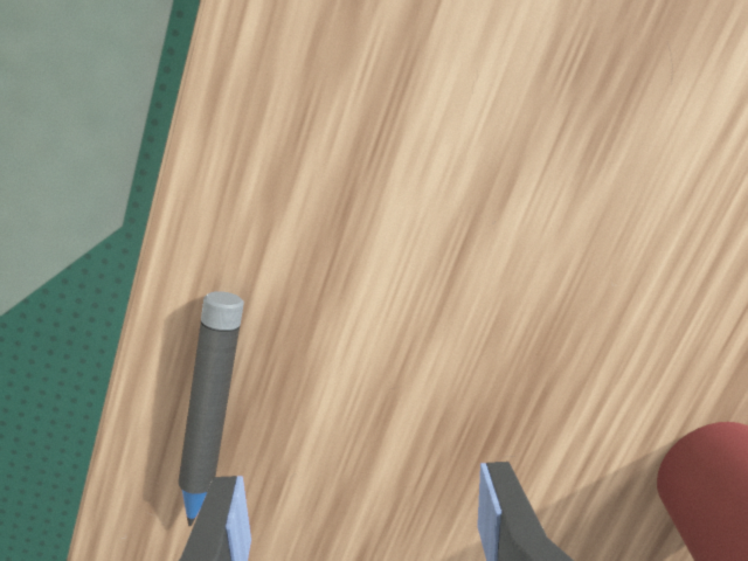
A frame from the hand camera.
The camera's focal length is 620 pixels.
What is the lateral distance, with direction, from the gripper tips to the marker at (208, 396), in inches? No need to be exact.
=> left: 2
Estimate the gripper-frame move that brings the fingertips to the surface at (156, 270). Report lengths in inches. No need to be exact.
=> left: 3, then up: 1, then forward: 4
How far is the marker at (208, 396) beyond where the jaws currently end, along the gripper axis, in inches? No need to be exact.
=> 4
